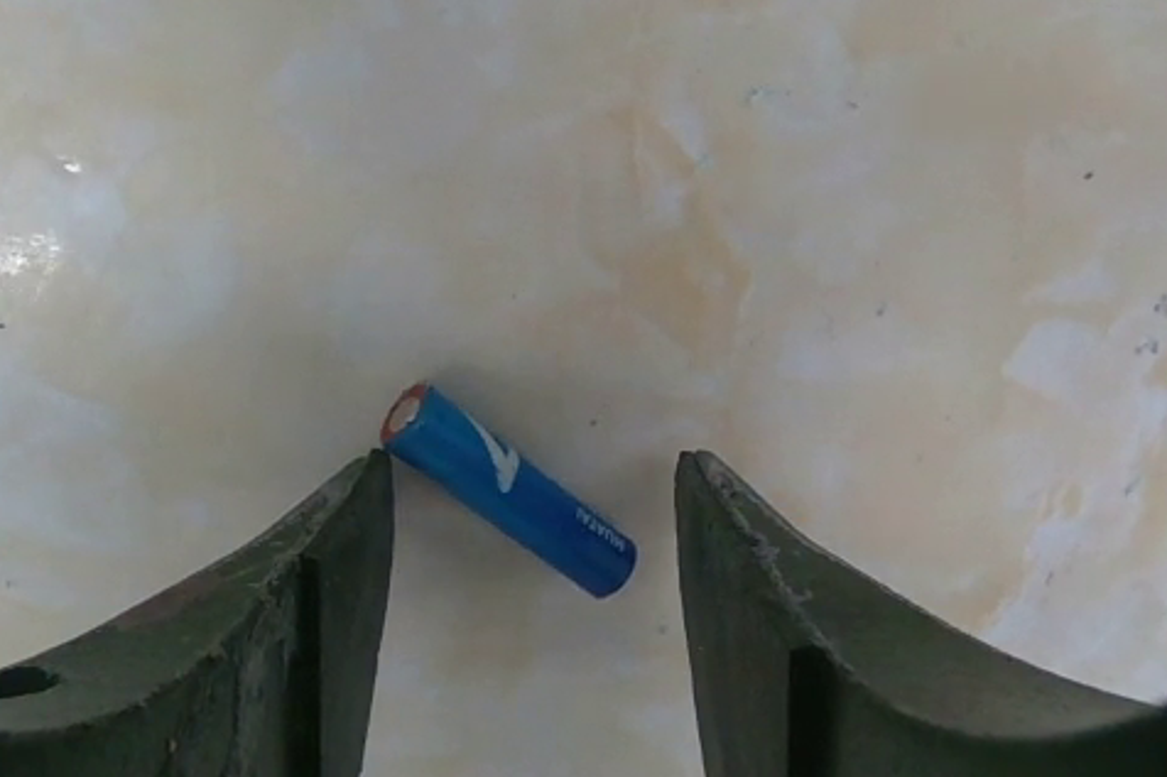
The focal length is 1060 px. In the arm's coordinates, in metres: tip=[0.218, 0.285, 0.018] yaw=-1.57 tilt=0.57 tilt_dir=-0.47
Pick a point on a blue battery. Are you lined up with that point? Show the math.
Blue battery: pixel (437, 435)
Spot straight below the gripper: (523, 474)
Offset right in the picture ≈ -0.012 m
Offset up in the picture ≈ 0.007 m
Picture right, in the arm's axes = (cos(yaw), sin(yaw)) = (cos(-1.57), sin(-1.57)) = (0.001, -1.000)
Picture up, in the arm's axes = (-sin(yaw), cos(yaw)) = (1.000, 0.001)
Move = offset right × picture right + offset up × picture up = -0.012 × (0.001, -1.000) + 0.007 × (1.000, 0.001) = (0.007, 0.012) m
Target = tip + move = (0.218, 0.285) + (0.007, 0.012) = (0.225, 0.297) m
Length of the move = √(0.007² + 0.012²) = 0.014 m
Lined up (within 0.02 m)? 0.014 < 0.02, so yes
